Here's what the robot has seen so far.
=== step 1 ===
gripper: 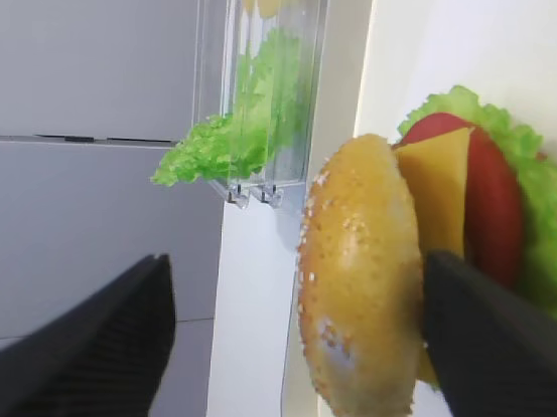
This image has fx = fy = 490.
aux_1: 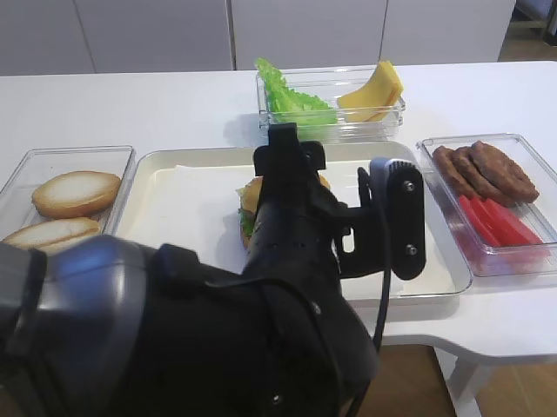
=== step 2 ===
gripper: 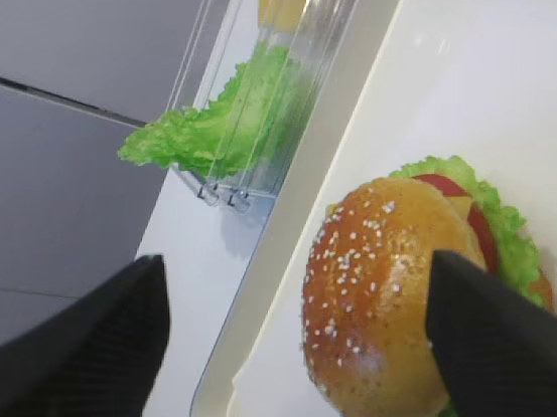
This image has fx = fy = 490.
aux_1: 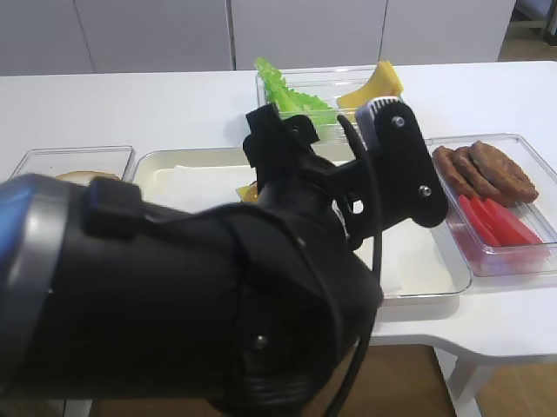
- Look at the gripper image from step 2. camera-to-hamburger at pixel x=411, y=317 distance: 6.0 inches
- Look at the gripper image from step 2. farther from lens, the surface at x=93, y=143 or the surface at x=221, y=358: the surface at x=93, y=143
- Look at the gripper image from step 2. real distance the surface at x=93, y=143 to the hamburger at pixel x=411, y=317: 32.0 inches
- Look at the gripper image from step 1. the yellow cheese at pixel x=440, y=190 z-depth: 6.4 inches
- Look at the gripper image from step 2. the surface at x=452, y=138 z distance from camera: 9.8 inches
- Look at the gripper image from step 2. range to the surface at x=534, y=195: 8.1 inches
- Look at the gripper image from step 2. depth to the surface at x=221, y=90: 16.8 inches
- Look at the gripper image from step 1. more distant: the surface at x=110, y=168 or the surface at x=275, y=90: the surface at x=110, y=168
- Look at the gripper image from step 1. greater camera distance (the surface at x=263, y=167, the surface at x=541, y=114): the surface at x=263, y=167
